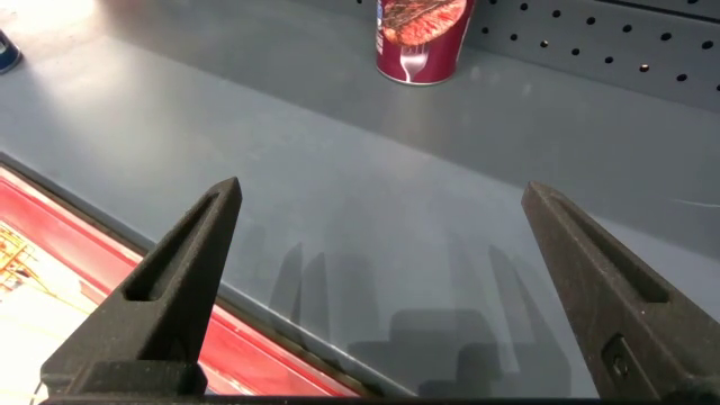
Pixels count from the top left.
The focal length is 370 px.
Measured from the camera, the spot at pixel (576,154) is 0.254 m away.
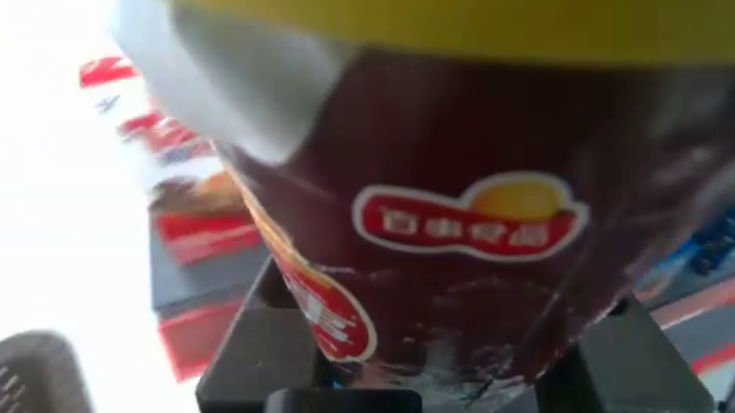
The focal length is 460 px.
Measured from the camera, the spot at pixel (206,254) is 0.284 m away.
